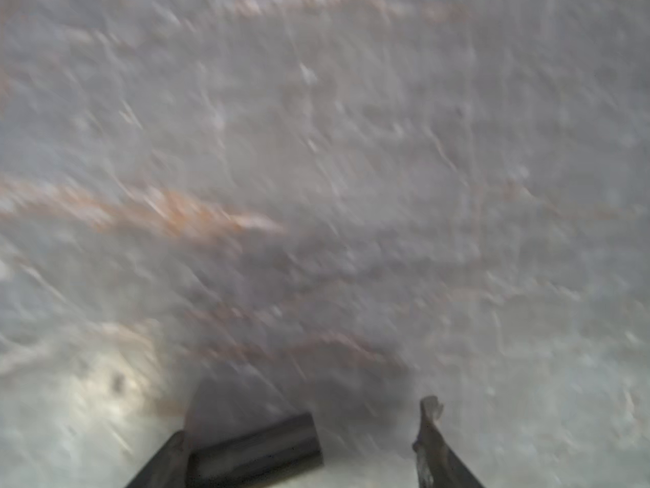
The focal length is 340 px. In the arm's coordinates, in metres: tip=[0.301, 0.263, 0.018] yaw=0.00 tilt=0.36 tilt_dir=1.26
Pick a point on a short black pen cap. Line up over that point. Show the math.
Short black pen cap: at (254, 460)
Where the gripper would land: (300, 442)
Gap right in the picture: about -0.013 m
Gap up in the picture: about -0.003 m
Picture right, in the arm's axes = (cos(yaw), sin(yaw)) = (cos(0.00), sin(0.00)) = (1.000, 0.000)
Picture up, in the arm's axes = (-sin(yaw), cos(yaw)) = (0.000, 1.000)
Move = gap right * picture right + gap up * picture up = -0.013 * (1.000, 0.000) + (-0.003) * (0.000, 1.000) = (-0.013, -0.003) m
Target = tip + move = (0.301, 0.263) + (-0.013, -0.003) = (0.288, 0.260) m
Length of the move = sqrt((-0.013)^2 + (-0.003)^2) = 0.013 m
Already lined up (within 0.02 m)? 0.013 < 0.02, so yes
